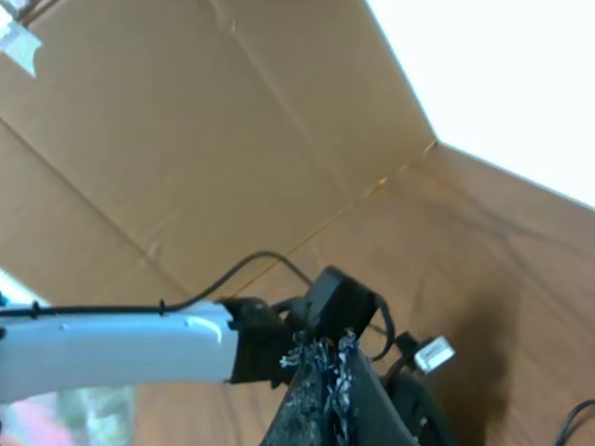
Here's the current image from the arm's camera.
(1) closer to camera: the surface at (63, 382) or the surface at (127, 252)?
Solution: the surface at (63, 382)
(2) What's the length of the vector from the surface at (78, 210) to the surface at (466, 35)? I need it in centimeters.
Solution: 70 centimeters
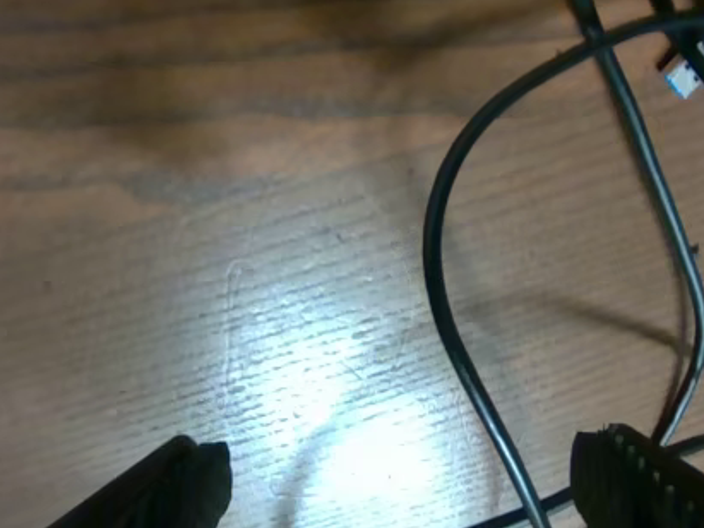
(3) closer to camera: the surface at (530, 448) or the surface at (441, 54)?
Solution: the surface at (441, 54)
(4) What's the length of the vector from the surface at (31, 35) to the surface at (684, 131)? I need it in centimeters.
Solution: 18 centimeters
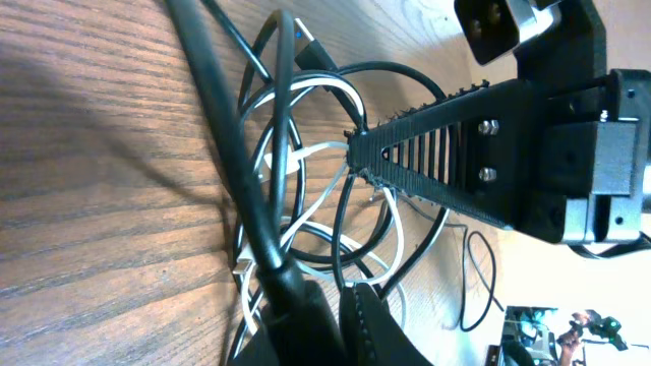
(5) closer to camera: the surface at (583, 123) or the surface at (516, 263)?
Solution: the surface at (583, 123)
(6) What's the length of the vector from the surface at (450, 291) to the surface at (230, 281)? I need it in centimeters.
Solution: 40 centimeters
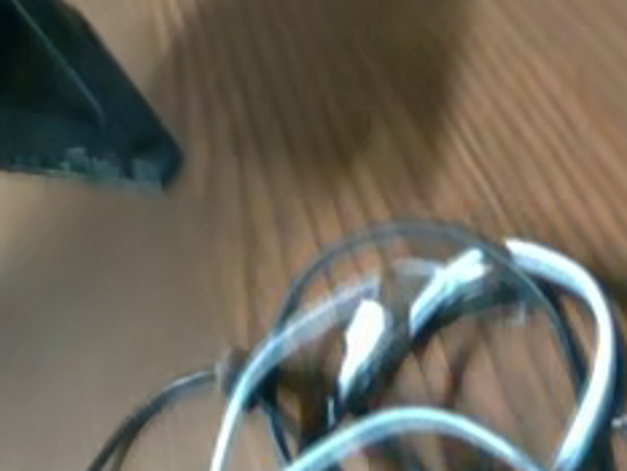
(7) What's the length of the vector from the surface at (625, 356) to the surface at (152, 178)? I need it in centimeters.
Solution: 15 centimeters
